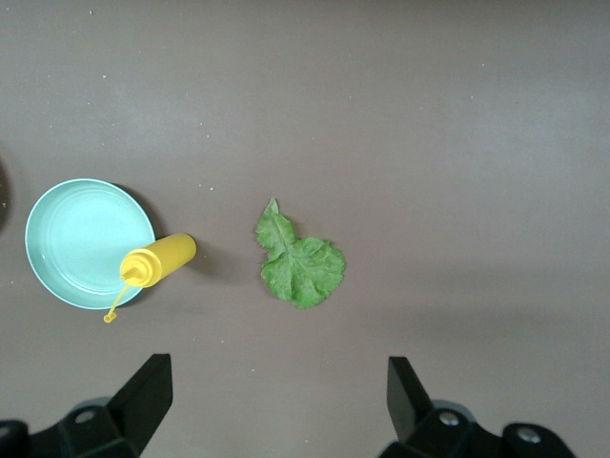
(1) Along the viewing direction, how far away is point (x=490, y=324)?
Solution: 56.7 cm.
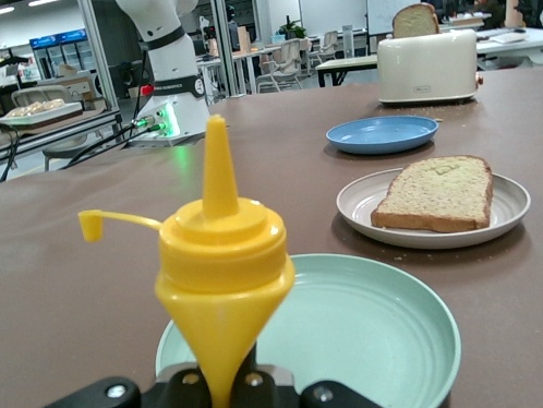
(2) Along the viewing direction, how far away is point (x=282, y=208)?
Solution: 55.2 cm.
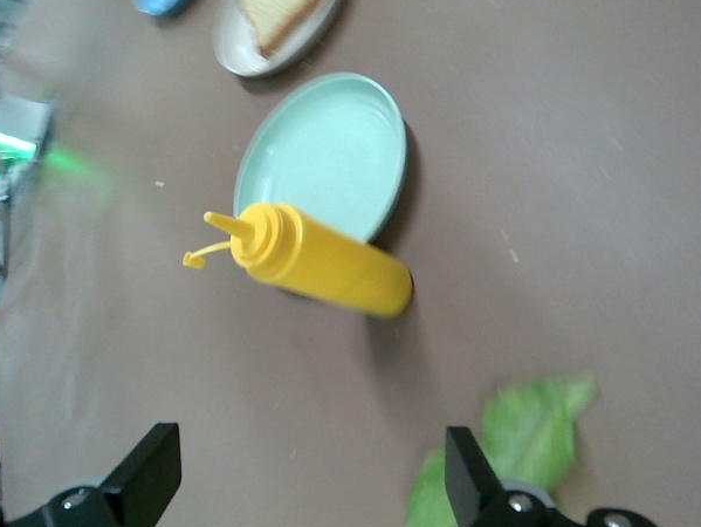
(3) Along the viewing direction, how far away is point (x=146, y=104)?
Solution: 70.8 cm.
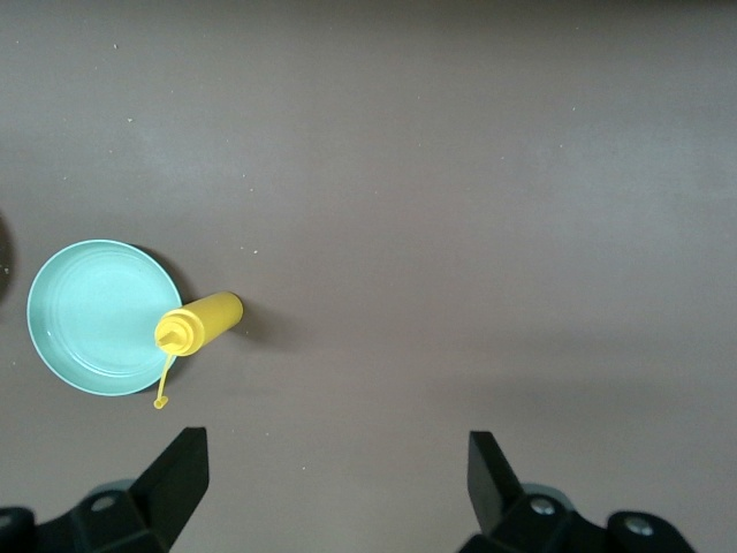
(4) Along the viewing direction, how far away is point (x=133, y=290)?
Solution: 56.9 cm.
